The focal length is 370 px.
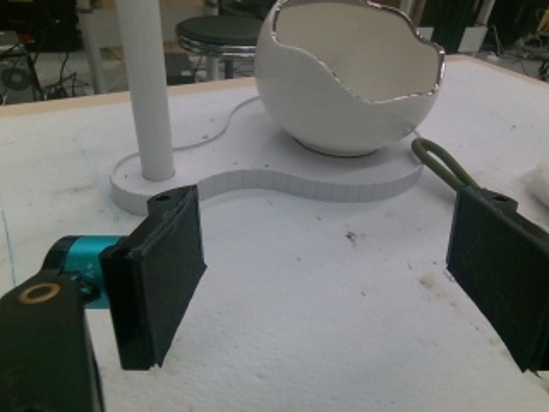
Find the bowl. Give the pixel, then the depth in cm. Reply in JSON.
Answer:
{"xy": [354, 72], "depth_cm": 31.9}

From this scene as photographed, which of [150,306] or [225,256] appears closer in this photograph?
[150,306]

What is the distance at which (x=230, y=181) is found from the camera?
0.840 feet

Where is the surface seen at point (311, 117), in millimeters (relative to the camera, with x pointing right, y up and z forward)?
(25, 58, 245)

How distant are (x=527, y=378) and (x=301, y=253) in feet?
0.408

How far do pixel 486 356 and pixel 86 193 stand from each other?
24.7 cm

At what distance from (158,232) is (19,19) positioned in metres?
2.800

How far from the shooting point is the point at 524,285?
0.245 ft

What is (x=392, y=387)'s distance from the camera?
156mm

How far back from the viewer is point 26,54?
136.3 cm

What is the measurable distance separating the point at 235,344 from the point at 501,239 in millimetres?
123

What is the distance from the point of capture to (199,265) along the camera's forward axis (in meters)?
0.106

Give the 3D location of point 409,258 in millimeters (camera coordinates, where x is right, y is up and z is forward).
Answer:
(81, -31, 219)

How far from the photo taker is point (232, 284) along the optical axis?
0.639 ft

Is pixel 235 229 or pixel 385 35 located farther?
pixel 385 35

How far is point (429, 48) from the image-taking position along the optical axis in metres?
0.274

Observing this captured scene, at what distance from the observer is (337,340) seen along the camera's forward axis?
172 millimetres

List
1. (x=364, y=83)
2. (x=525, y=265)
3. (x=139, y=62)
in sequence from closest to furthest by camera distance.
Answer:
(x=525, y=265), (x=139, y=62), (x=364, y=83)
